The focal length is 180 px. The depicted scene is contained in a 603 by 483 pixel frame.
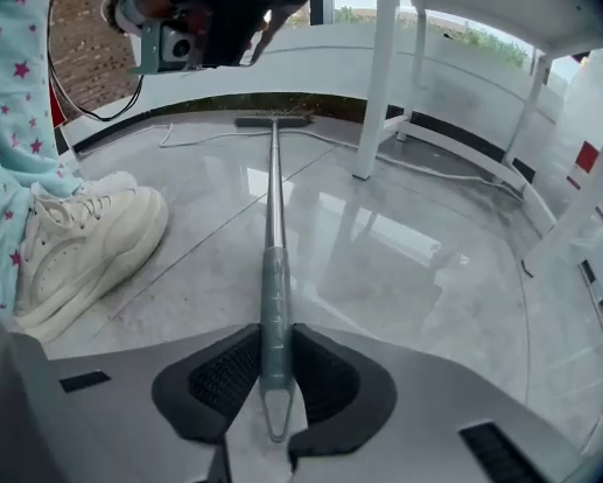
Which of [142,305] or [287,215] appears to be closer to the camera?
[142,305]

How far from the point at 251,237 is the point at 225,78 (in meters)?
0.993

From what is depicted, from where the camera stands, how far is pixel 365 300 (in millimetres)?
143

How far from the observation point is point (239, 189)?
0.804 ft

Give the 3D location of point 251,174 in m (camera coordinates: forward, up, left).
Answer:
(0.275, 0.114, 0.083)

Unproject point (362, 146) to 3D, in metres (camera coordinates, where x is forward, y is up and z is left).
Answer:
(0.251, 0.148, -0.098)

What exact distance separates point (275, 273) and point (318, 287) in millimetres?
46

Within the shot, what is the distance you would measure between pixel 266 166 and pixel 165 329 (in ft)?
0.938

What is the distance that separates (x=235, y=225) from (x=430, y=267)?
222 mm

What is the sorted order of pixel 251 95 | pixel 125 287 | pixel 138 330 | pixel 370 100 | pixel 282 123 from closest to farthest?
1. pixel 138 330
2. pixel 125 287
3. pixel 370 100
4. pixel 282 123
5. pixel 251 95

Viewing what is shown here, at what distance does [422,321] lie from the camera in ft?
0.426

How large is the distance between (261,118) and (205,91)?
72.5 centimetres

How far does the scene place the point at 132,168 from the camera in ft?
1.065

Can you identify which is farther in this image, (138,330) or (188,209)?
(188,209)

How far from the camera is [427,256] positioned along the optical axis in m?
0.177

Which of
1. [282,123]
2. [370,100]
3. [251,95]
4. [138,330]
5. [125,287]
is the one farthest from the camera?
[251,95]

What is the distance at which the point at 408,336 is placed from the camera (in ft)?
0.402

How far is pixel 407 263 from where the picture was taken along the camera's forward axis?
170 mm

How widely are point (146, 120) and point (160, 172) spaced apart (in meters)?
1.668

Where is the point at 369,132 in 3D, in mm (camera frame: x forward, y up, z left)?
(232, 163, -105)

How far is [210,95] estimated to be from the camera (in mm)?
739

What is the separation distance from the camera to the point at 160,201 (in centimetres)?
16.2

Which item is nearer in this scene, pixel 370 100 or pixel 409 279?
pixel 409 279
